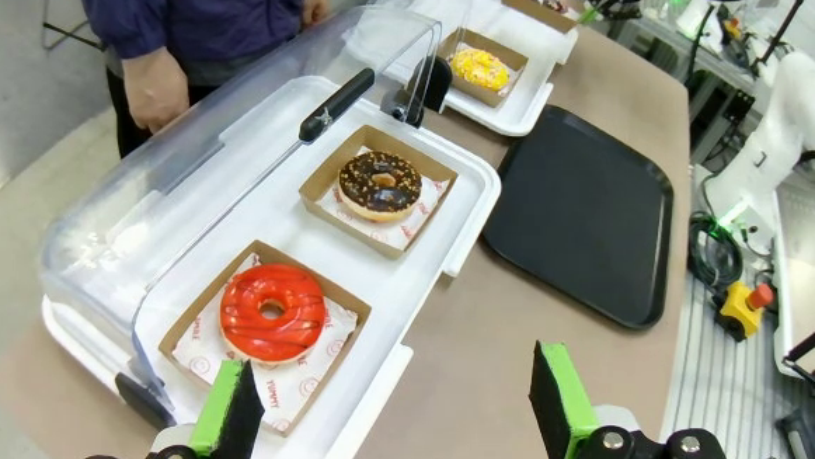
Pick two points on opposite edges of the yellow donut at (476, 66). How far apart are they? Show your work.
True size ≈ 9.1 cm
Opposite edges: (452, 58), (508, 77)
Size in pixels = sqrt((508 - 452)^2 + (77 - 58)^2) = 59 px
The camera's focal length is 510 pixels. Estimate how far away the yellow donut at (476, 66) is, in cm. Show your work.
Depth = focal length * true size / size in pixels = 510 * 9.1 / 59 = 78.7 cm
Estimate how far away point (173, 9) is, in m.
0.561
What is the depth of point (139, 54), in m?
0.515
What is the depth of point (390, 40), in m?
0.524
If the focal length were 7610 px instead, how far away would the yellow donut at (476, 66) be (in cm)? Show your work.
Depth = focal length * true size / size in pixels = 7610 * 9.1 / 59 = 1173.7 cm
